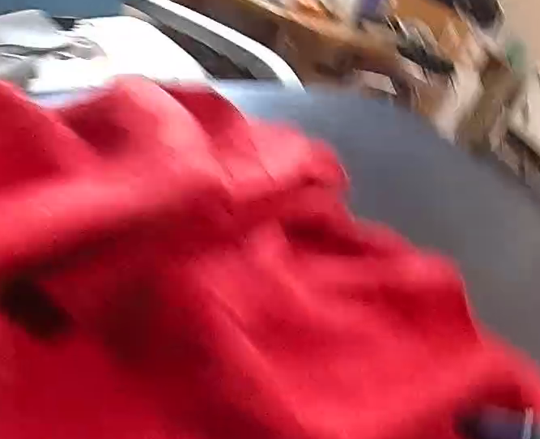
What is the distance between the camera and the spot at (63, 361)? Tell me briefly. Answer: Looks like 18.8 centimetres.
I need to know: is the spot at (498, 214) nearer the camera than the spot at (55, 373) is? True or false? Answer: False
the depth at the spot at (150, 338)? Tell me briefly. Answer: Around 20.4 centimetres.
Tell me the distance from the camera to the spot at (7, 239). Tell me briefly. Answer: Maybe 19.0 centimetres.
